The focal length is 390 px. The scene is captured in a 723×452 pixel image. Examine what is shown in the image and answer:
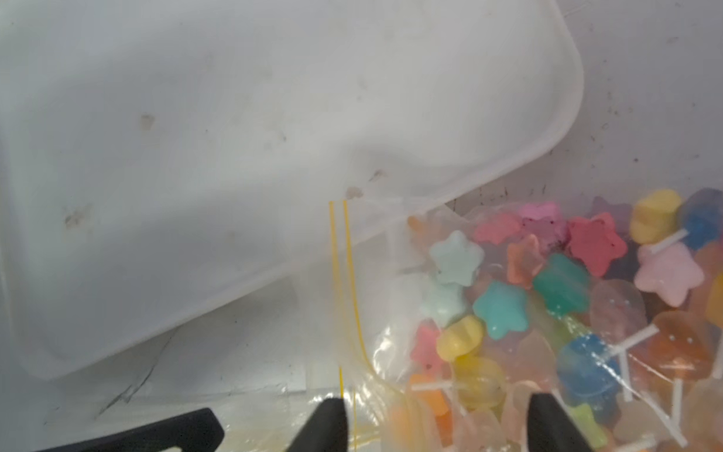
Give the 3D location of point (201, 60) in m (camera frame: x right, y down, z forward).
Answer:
(-0.096, -0.097, 0.261)

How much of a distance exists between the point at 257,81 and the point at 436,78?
109mm

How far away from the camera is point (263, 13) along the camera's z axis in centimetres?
24.0

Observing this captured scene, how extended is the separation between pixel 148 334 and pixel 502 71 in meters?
0.252

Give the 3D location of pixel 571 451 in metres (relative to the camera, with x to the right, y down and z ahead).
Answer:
(0.040, 0.040, 0.071)

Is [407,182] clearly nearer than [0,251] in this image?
Yes

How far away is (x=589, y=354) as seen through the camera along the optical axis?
0.147 meters

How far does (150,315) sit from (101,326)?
4.0 cm

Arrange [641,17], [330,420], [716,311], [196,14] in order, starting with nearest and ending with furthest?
[330,420] < [716,311] < [641,17] < [196,14]

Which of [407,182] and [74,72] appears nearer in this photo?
[407,182]

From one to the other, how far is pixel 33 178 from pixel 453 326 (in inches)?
12.39

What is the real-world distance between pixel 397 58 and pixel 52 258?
0.268 metres

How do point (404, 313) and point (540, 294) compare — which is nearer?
point (540, 294)

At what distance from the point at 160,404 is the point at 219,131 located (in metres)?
0.157

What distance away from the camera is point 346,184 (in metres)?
0.215

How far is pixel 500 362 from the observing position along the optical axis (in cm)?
16.8

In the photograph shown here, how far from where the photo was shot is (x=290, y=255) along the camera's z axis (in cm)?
23.1

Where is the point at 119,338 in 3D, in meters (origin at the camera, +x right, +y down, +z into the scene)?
(-0.146, 0.063, 0.284)

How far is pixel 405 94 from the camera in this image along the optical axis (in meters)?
0.200

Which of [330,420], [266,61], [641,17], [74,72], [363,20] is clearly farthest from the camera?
[74,72]

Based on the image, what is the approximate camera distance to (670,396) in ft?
0.440

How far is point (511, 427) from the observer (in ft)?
0.539

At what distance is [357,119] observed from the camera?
0.697ft
